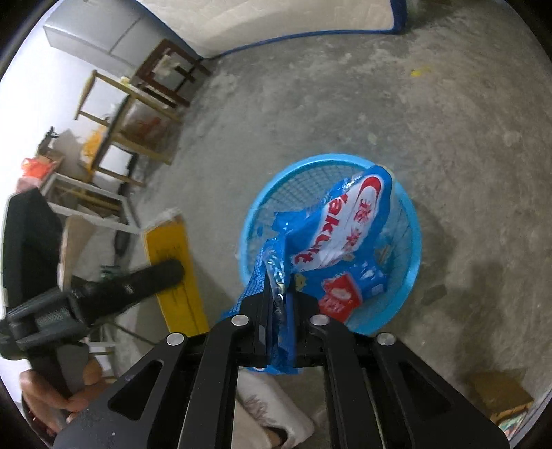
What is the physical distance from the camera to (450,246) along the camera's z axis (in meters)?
0.313

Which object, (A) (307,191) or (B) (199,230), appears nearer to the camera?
(A) (307,191)

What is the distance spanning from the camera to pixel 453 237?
31.2 cm

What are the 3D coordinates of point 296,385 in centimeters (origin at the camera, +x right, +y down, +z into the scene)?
(3.7, 37.7, 39.6)

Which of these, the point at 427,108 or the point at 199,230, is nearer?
the point at 427,108

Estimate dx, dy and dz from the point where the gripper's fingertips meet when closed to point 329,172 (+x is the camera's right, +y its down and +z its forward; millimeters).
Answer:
(79, -123, 206)

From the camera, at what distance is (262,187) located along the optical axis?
1.882 ft

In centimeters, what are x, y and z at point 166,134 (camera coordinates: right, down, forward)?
(-69.8, -55.4, 107.5)

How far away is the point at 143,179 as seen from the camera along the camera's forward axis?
1078mm

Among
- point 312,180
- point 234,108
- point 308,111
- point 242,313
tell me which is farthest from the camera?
point 234,108

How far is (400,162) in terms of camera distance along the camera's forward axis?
1.312 ft

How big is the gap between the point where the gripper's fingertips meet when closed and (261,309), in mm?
46

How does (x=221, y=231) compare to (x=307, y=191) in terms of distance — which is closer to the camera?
(x=307, y=191)

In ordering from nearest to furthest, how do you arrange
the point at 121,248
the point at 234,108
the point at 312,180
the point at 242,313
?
the point at 242,313
the point at 312,180
the point at 234,108
the point at 121,248

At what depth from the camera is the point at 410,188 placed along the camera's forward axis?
0.377m

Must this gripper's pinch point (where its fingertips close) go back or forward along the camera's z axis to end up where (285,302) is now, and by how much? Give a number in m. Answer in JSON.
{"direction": "back", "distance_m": 0.038}

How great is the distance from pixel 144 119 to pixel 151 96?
152 millimetres

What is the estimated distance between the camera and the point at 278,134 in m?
0.597

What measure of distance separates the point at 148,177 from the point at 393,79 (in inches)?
49.38

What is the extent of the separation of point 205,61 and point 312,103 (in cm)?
123.7

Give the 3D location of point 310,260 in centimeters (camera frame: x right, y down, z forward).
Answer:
(1.8, 2.1, 12.5)

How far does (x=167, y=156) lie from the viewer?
95.9cm

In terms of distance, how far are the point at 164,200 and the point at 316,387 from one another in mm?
910

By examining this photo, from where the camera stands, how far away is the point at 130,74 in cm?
90.8

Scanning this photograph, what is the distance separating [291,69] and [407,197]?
707 mm

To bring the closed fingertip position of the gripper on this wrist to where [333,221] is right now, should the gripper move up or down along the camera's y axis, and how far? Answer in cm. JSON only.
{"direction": "up", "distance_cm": 3.9}

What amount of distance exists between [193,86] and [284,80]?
2.798 feet
